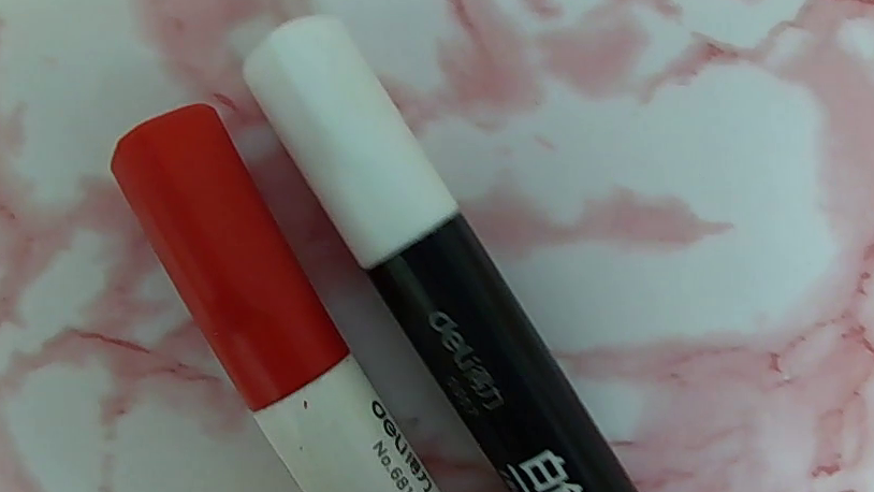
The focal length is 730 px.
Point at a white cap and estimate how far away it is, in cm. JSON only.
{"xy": [332, 113], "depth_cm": 9.0}
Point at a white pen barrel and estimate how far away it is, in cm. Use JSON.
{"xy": [336, 437], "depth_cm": 8.7}
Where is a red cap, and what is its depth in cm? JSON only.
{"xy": [179, 170], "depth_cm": 8.6}
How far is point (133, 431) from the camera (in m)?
0.10
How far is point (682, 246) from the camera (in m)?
0.11
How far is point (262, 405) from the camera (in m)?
0.09
